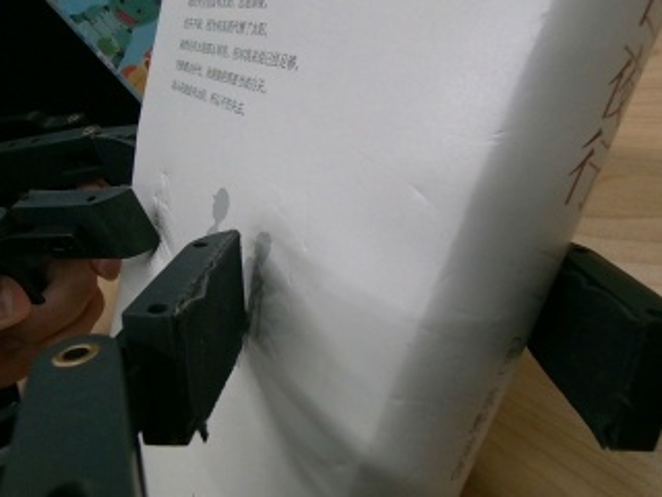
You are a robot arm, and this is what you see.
Which object lies further away from the lens, the thick white book at 396,187 or the spot at 207,59?

The spot at 207,59.

Which object lies further away from the lens, the spot at 528,214 or the colourful book cover at 110,32?

The colourful book cover at 110,32.

Which object lies further away from the lens, the spot at 456,208 or the spot at 143,241?

The spot at 143,241.

Between the thick white book at 396,187 and the spot at 143,241, how far is it?

10.6 centimeters.

How far away does the spot at 652,415 sit from the point where this was shot?

6.8 centimeters.

What's the camera depth reading for the spot at 458,427?

7.6 centimeters.

please estimate depth for the spot at 600,295

7.2 centimeters.

